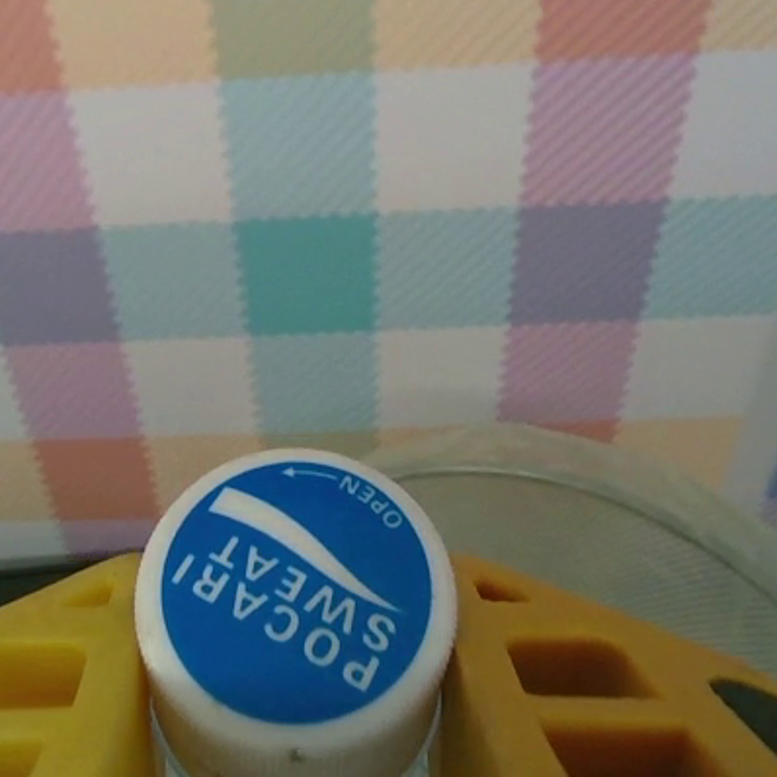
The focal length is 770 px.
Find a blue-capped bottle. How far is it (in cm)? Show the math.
Pixel: (299, 604)
Edges: (135, 614), (455, 614)
Size in the image = 455 - 135 = 320 px
Actual size: about 3.0 cm
Depth = focal length * actual size / size in the image = 770 * 3.0 / 320 = 7.2 cm
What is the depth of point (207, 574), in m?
0.075
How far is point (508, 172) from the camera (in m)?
0.454
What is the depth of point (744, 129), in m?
0.436
